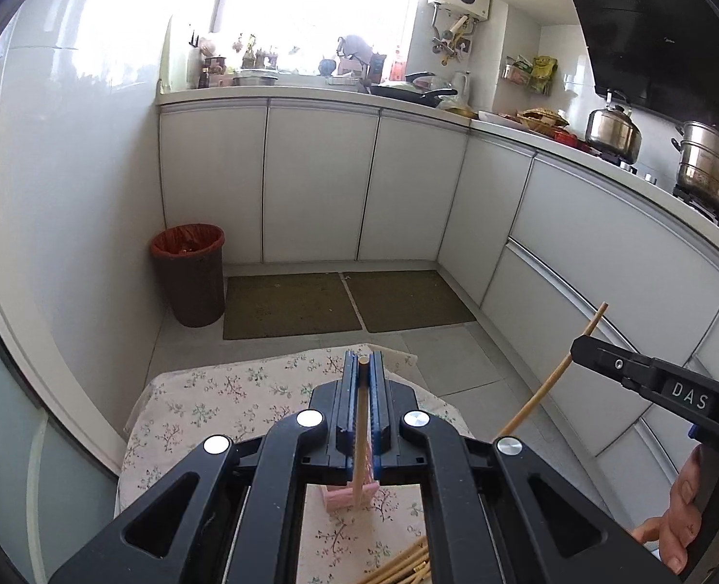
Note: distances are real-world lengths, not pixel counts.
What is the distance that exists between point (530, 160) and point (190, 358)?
4.166 ft

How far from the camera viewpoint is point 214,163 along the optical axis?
0.891m

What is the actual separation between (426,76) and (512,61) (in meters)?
0.544

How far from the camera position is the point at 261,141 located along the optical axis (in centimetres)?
89.8

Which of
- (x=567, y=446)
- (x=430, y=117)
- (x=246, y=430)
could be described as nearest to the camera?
(x=246, y=430)

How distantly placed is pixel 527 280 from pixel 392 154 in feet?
2.216

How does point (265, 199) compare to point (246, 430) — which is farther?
point (265, 199)

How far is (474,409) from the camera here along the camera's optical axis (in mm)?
827

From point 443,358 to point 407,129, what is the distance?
85.8 centimetres

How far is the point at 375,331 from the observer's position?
1072 mm

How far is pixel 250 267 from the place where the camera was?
47.01 inches

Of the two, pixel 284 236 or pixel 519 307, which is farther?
pixel 284 236

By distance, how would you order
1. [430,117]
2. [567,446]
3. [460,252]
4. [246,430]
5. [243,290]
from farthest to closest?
[460,252]
[243,290]
[430,117]
[567,446]
[246,430]

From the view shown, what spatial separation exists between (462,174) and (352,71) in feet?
2.522

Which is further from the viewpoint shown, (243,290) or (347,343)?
(243,290)

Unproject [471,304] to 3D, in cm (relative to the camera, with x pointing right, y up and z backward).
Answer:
(48.5, -5.4, -123.7)

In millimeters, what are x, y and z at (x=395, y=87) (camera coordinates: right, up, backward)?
(145, 854, -1033)

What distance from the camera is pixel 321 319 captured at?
1.085 metres

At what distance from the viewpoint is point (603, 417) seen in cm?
56.3

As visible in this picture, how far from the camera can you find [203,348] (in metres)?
0.874

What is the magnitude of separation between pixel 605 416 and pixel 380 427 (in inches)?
34.43

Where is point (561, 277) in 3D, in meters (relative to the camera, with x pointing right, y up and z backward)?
(0.596, 0.041, -0.736)

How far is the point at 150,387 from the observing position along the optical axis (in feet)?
1.472
